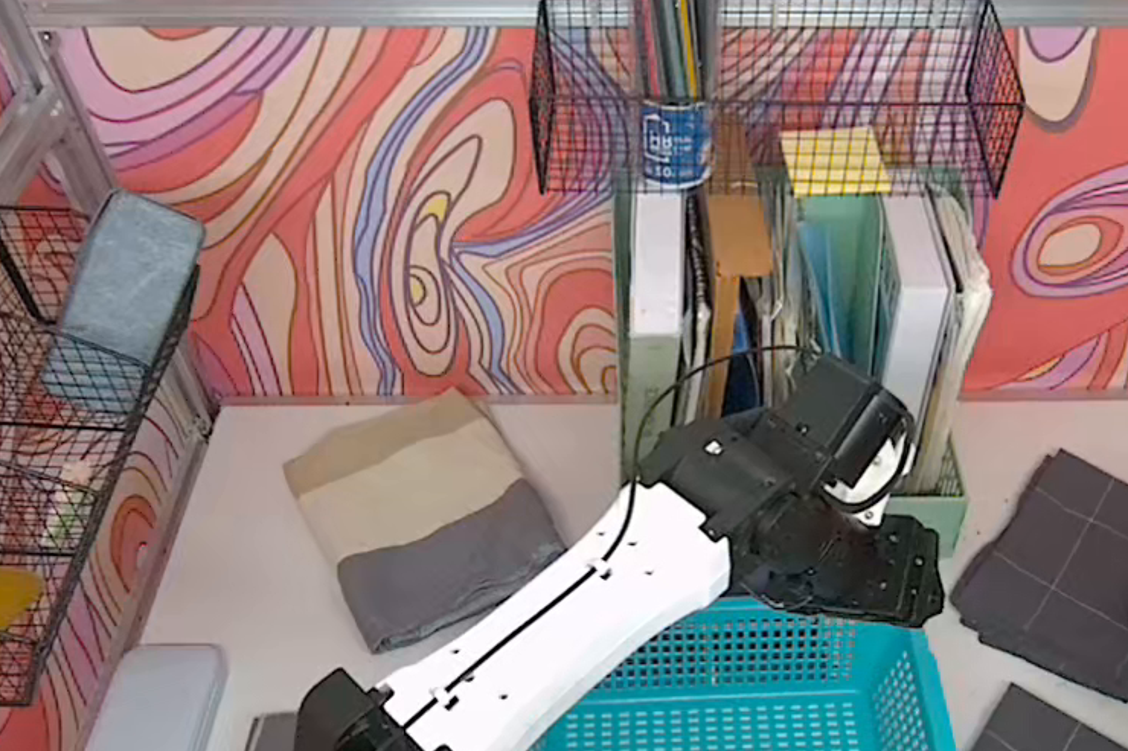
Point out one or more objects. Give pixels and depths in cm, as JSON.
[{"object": "grey blue sponge block", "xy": [136, 265], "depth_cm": 82.2}, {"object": "yellow sticky note block", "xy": [817, 160], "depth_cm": 93.1}]
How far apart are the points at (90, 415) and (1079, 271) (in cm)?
92.9
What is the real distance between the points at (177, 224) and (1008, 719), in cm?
77.7
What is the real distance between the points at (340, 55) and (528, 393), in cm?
40.7
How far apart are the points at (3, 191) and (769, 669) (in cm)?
73.2
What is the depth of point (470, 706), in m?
0.507
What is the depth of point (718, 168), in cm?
86.4
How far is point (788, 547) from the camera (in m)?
0.605
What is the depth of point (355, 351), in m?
1.219
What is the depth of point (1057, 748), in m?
0.950
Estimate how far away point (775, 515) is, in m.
0.575
